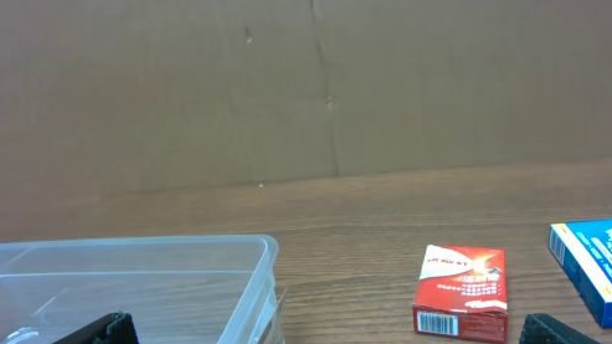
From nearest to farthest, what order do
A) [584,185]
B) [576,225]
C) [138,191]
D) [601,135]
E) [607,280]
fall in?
[607,280]
[576,225]
[584,185]
[601,135]
[138,191]

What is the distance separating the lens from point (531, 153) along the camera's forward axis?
0.569 meters

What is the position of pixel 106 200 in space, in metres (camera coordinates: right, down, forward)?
(-0.353, 0.051, 0.722)

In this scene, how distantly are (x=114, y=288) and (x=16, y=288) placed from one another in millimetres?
106

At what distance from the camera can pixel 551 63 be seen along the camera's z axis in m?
0.519

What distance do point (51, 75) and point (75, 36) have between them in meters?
0.086

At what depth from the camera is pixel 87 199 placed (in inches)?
29.31

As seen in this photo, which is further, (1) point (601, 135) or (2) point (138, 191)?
(2) point (138, 191)

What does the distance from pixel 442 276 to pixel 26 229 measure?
65.9cm

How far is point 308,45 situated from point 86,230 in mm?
434

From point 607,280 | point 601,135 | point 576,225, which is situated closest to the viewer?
point 607,280

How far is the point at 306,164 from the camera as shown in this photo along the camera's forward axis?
650 mm

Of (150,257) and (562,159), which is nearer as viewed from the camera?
(150,257)

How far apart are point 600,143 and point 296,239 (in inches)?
17.46

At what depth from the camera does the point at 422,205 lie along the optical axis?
517 mm

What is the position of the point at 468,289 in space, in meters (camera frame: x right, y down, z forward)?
(0.132, 0.096, 0.318)

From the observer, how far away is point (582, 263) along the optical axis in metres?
0.324

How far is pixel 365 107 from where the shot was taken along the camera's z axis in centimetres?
59.3

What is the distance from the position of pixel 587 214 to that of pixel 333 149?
0.346 meters

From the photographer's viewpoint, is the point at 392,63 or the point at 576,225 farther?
the point at 392,63

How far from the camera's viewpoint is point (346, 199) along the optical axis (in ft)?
1.868

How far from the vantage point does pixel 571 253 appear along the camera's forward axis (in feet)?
1.116

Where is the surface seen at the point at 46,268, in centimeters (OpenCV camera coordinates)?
(-24.9, 9.3, 39.0)
